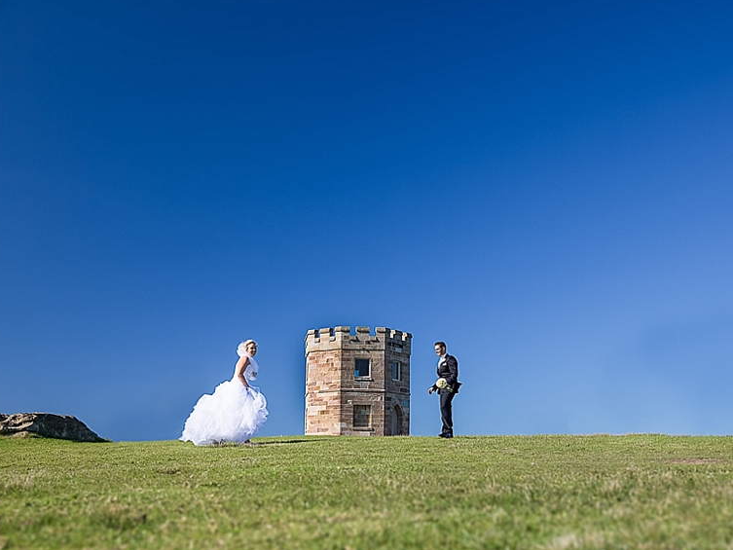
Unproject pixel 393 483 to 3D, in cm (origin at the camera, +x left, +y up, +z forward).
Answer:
(-45, -341, 1255)

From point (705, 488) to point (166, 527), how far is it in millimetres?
7461

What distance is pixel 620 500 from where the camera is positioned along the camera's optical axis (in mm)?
9920

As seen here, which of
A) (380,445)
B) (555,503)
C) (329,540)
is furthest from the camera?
(380,445)

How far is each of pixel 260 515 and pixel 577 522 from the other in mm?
3902

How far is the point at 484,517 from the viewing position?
29.6ft

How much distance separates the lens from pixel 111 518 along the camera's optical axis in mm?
9688

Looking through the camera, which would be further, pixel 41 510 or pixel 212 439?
pixel 212 439

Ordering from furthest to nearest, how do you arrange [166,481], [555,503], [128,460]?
[128,460], [166,481], [555,503]

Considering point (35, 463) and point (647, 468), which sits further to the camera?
point (35, 463)

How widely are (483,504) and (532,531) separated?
1.75 m

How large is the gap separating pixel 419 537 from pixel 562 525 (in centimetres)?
165

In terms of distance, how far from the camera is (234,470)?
1597cm

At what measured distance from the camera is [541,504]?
9755 mm

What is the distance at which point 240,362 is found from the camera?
26.5 metres

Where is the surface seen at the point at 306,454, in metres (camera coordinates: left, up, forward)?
(1.60, -4.75, 20.39)

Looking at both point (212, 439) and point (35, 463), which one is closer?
point (35, 463)

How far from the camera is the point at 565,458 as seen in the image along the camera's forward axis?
724 inches

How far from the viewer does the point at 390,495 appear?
11.0 metres

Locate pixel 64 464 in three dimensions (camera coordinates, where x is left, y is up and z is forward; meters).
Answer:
(7.52, -4.73, 19.38)

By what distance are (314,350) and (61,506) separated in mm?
43174

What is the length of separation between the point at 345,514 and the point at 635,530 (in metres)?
3.49

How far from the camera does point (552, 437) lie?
27220 millimetres
